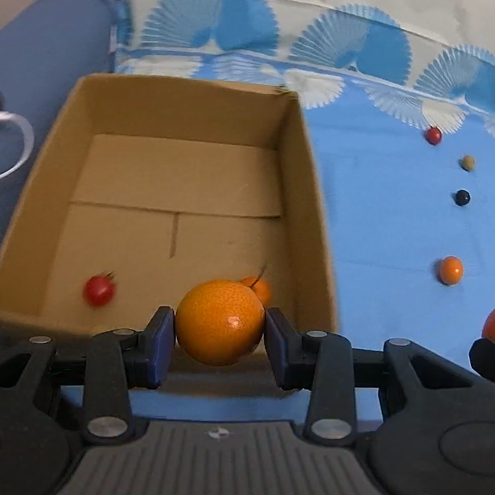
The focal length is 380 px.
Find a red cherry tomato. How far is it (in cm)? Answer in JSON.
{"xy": [99, 289], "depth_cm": 35.4}
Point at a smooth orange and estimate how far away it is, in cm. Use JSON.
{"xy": [450, 271], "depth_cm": 43.7}
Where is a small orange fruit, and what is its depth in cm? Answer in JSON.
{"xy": [219, 317], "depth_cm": 13.0}
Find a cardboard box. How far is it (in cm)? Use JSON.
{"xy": [170, 185], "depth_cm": 47.7}
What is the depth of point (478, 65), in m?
0.665
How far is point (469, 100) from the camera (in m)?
0.725
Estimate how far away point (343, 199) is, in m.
0.527
